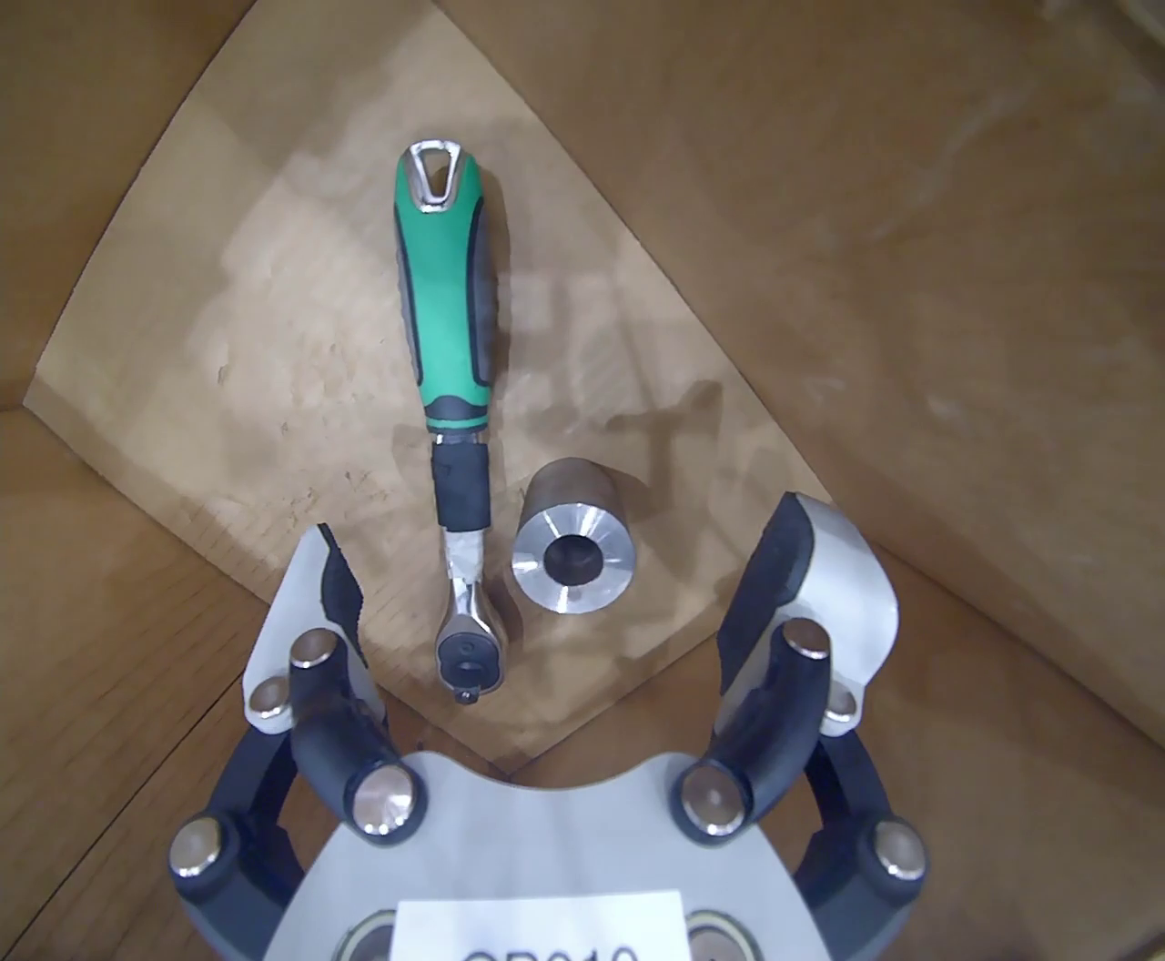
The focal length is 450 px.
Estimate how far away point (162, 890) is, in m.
0.11
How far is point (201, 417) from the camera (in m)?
0.17
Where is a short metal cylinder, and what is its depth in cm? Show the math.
Location: (572, 561)
Opposite edges: (519, 523), (634, 551)
Size in pixels = √((634 − 519)² + (551 − 523)²) = 118 px
True size ≈ 3.8 cm
Distance = focal length × true size / size in pixels = 450 × 3.8 / 118 = 14.5 cm
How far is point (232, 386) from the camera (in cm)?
16.1
